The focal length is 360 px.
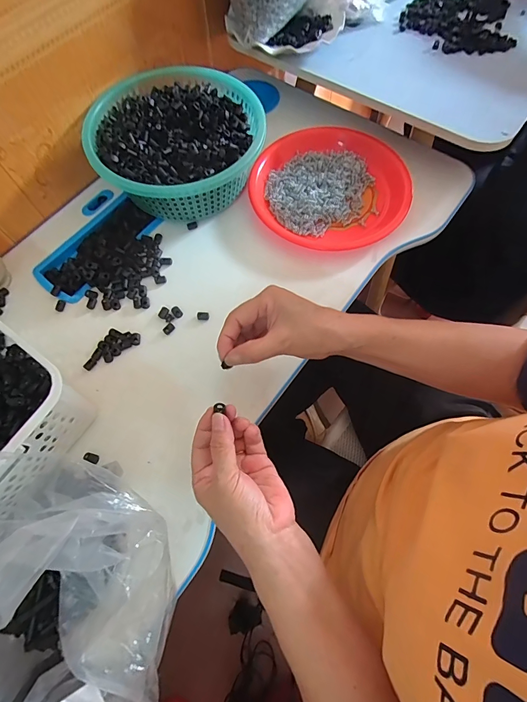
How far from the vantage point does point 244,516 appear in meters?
0.29

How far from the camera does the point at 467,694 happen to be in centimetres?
17.6

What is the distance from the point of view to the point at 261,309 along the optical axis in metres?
0.33

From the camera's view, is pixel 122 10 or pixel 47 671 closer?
pixel 47 671

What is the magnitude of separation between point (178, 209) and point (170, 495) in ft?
1.21

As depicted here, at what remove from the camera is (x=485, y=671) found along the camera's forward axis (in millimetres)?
172

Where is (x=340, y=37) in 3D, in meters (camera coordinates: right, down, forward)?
(0.125, -0.508, 0.580)

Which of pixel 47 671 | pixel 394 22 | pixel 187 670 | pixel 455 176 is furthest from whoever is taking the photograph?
pixel 187 670

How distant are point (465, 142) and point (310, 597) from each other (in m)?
0.57

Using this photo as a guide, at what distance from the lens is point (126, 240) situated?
1.711 feet

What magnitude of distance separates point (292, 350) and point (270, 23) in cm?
54.0

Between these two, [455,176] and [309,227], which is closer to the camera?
[309,227]

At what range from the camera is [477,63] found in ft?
1.91

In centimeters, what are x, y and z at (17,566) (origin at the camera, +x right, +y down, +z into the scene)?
(-15.5, 13.6, 22.5)

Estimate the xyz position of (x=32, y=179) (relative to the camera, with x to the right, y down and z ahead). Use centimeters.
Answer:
(-33.2, -24.7, 51.4)

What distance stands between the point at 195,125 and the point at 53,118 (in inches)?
7.61

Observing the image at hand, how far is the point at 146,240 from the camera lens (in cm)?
52.2

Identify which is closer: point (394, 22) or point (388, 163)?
point (388, 163)

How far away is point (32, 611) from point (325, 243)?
522 mm

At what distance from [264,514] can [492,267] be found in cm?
75.2

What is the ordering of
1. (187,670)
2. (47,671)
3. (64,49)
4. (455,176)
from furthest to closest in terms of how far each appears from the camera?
(187,670) > (455,176) > (64,49) > (47,671)

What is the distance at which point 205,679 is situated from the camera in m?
0.87

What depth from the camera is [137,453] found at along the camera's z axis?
408 mm
